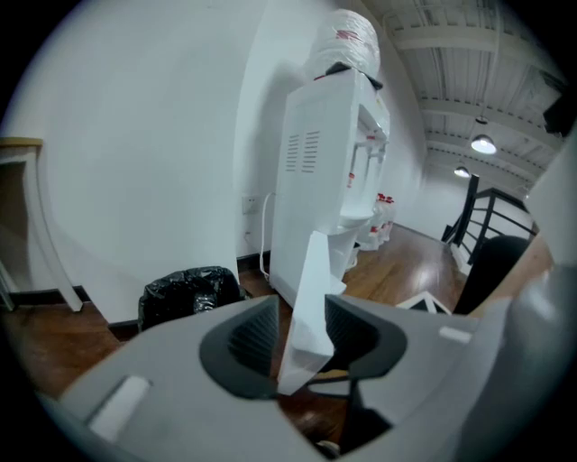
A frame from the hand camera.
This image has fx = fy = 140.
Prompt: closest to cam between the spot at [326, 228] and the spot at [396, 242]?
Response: spot at [326, 228]

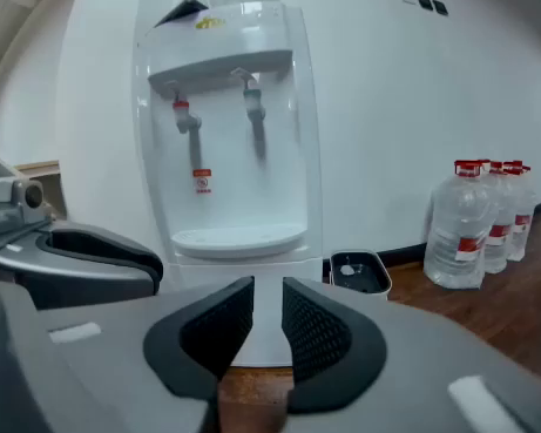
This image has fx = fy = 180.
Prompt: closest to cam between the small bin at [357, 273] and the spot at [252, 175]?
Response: spot at [252, 175]

